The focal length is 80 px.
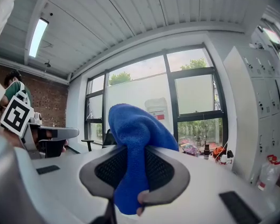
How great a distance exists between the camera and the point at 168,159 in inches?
2.67

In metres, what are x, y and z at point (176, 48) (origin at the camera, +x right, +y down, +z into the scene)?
(0.836, -1.397, 1.406)

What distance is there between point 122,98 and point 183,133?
1.541 meters

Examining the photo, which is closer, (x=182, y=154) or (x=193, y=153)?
(x=182, y=154)

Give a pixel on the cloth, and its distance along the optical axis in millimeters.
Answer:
(136,147), 97 millimeters

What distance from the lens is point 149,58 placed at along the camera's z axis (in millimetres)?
1702

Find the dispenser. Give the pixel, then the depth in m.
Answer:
[157,111], 0.872 m

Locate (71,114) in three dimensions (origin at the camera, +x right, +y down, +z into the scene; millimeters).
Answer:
(-2406, 121, 2333)

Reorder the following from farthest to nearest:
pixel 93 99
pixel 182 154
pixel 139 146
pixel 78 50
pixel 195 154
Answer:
1. pixel 93 99
2. pixel 78 50
3. pixel 195 154
4. pixel 139 146
5. pixel 182 154

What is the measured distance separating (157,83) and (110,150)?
1.685 m

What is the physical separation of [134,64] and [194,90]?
1.523 meters

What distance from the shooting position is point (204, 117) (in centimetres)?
116.4

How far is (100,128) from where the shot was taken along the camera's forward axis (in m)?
2.222

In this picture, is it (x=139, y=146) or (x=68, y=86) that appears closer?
(x=139, y=146)

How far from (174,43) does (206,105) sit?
141.5cm

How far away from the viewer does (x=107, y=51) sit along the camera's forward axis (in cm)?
166.2

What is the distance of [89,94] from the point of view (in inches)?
94.41

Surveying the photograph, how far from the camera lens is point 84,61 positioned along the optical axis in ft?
6.388

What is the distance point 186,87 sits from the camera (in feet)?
4.496
